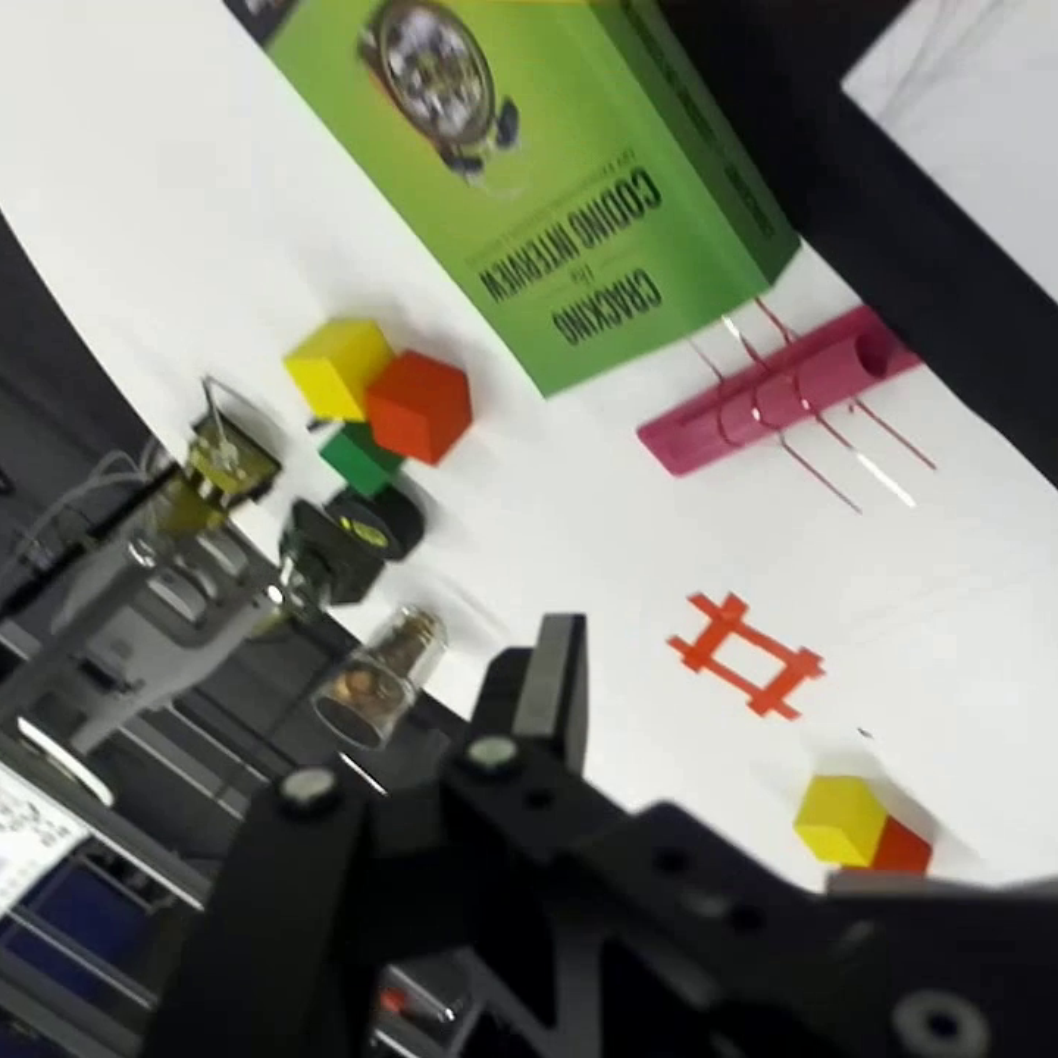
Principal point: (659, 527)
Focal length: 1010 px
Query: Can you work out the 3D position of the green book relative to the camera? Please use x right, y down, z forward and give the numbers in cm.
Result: (-6.3, -19.0, 45.9)
